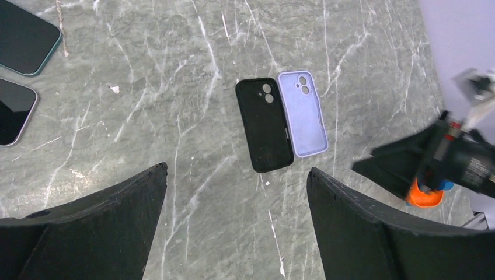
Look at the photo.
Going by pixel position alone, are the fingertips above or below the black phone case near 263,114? below
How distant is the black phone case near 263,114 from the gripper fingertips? ~10.9 inches
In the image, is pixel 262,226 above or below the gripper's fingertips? below
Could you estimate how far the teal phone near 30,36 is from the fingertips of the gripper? ~12.4 inches
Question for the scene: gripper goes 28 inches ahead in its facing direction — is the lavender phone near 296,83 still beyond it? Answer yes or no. no
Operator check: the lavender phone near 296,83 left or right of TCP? right
